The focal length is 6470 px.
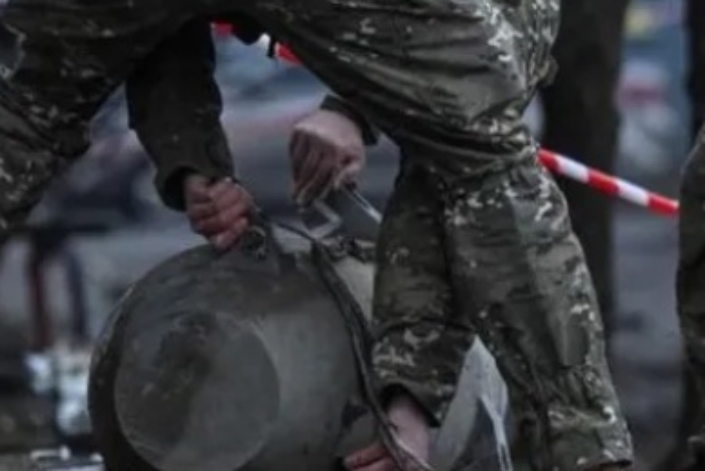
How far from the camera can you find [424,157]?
446 inches

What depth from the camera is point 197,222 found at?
12.1m

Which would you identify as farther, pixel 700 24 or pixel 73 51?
pixel 700 24

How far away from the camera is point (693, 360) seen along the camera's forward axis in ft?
44.0

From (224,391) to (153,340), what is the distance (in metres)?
0.20

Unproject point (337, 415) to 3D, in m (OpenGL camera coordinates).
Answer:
(-0.03, -0.33, -12.02)

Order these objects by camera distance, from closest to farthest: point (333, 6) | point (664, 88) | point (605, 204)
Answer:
point (333, 6), point (605, 204), point (664, 88)

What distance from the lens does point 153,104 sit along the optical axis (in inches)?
468

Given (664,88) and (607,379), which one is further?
(664,88)

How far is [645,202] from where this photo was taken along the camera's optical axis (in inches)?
639

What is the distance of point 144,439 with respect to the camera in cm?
1193

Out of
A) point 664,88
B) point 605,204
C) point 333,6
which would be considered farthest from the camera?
point 664,88

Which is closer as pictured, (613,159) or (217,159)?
(217,159)

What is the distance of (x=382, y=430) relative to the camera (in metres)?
11.6

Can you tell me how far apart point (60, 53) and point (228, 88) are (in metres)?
23.3

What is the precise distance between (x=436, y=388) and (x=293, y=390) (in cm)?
30

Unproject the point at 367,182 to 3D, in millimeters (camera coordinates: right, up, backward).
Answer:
(99, 337, -41440)

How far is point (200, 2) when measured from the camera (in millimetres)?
11172

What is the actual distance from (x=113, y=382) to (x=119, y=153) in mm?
15579

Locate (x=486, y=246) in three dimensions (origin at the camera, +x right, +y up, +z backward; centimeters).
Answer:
(23, -2, -1123)

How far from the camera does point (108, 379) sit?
12.1 m

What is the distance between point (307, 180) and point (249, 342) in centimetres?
35

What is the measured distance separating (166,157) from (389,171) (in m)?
32.3
